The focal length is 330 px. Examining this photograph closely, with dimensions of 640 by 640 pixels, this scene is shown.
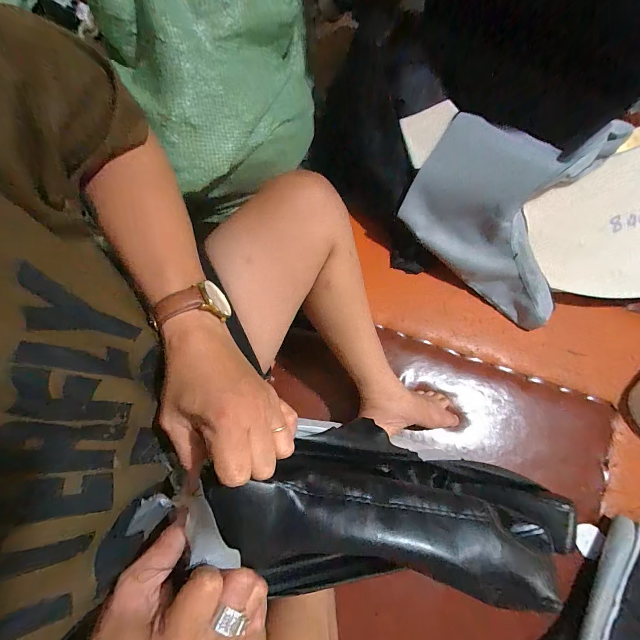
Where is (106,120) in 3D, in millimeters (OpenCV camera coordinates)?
(-166, -156, 255)

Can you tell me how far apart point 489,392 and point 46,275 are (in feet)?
2.517

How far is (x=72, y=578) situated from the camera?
0.219 metres

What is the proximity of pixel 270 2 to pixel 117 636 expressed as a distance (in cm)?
65.0

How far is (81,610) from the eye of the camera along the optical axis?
227mm

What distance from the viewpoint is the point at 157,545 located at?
25.0 centimetres

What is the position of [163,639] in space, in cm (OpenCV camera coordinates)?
(-9.7, 19.8, 20.9)

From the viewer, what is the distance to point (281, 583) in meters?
0.295

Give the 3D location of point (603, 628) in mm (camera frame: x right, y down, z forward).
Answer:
(467, 506, 539)

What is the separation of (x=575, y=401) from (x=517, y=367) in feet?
0.449

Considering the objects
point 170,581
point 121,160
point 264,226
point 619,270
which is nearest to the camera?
point 170,581

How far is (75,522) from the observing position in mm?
217

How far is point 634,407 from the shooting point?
2.323ft

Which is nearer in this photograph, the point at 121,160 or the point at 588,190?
the point at 121,160

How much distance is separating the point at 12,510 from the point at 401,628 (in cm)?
65.1

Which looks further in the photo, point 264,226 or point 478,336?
point 478,336

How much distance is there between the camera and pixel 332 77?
75.2 cm

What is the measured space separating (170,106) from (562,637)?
98.9 centimetres

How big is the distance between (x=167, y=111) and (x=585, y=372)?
3.018 ft

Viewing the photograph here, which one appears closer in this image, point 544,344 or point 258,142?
point 258,142

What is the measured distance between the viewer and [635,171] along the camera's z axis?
693 mm

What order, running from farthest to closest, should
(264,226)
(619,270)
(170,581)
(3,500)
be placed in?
(619,270), (264,226), (170,581), (3,500)

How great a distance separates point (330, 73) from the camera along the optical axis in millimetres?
747
